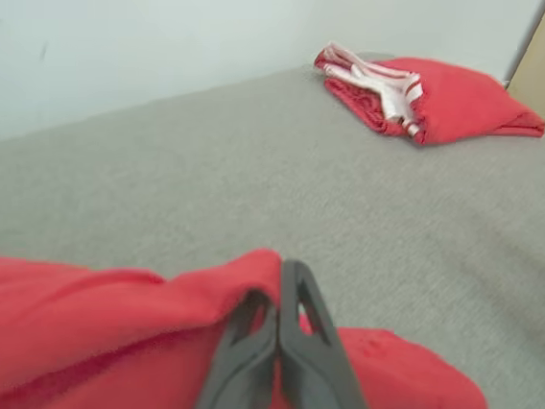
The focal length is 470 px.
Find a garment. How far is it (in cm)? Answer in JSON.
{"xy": [431, 101], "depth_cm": 41.2}
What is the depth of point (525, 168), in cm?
41.8
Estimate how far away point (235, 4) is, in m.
0.57
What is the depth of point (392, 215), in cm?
32.5
